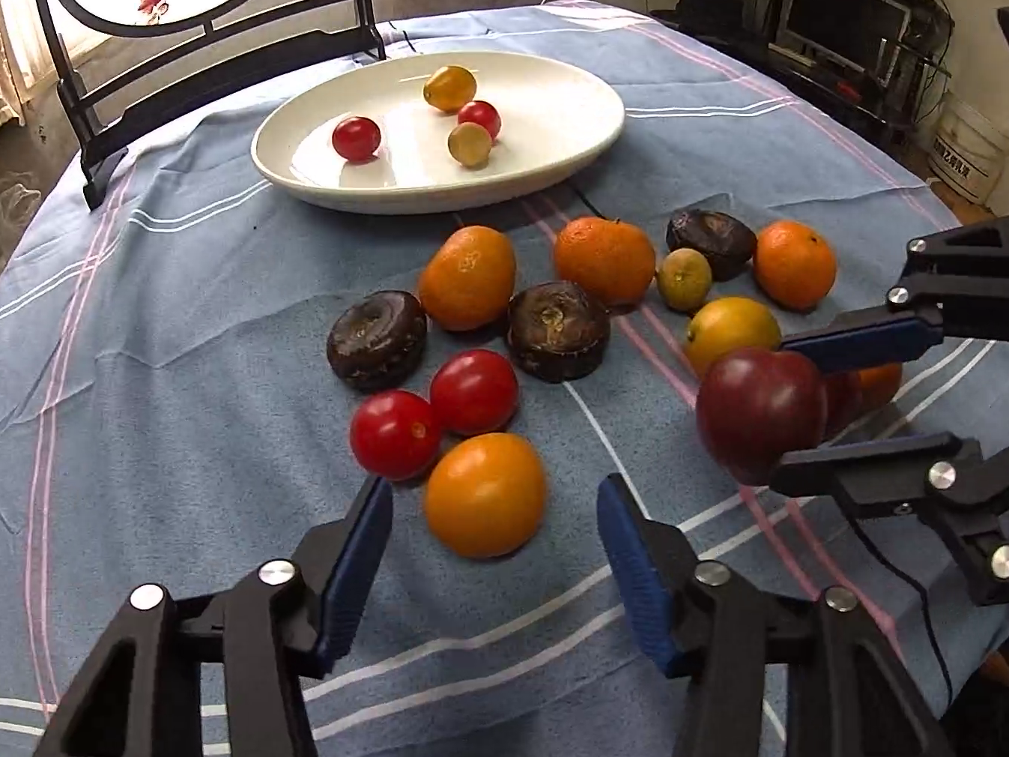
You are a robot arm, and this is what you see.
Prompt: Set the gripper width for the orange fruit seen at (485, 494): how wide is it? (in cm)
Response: 3.6 cm

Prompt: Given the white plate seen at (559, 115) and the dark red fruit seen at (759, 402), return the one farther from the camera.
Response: the white plate

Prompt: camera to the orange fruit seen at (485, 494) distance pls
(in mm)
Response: 123 mm

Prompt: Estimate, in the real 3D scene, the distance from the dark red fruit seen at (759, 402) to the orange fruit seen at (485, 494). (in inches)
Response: 3.1 in

